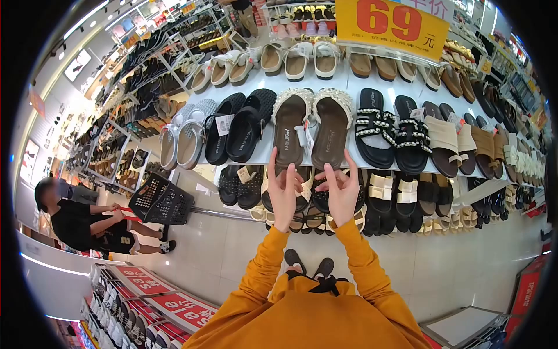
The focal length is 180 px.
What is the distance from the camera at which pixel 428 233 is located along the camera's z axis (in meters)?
1.136

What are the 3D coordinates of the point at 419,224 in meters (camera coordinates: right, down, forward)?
(0.767, 0.240, 0.793)

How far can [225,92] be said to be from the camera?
1.721 feet

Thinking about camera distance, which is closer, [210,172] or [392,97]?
[392,97]

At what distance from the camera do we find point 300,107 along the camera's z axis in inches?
16.52

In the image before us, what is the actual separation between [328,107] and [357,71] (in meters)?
0.189

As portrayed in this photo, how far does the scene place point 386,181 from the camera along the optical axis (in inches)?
22.00

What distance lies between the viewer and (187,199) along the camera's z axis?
1602 millimetres

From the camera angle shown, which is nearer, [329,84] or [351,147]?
[351,147]

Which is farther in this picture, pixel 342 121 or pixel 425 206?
pixel 425 206

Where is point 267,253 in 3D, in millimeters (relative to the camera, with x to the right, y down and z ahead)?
(-41, 157, 373)

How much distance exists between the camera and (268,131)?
42.3cm

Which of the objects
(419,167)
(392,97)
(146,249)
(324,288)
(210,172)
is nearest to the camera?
(419,167)

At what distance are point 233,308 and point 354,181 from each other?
361 millimetres

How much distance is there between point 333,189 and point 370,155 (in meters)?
0.113

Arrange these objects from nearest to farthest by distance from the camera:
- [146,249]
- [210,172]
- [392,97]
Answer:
[392,97], [210,172], [146,249]

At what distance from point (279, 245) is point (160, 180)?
1.728 m

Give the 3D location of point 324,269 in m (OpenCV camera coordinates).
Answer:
(0.316, 0.700, 1.292)

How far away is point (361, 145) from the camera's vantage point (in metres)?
0.355

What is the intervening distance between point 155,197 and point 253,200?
4.748 feet

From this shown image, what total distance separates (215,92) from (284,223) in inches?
19.71

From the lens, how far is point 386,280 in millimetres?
330

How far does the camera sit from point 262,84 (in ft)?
1.669
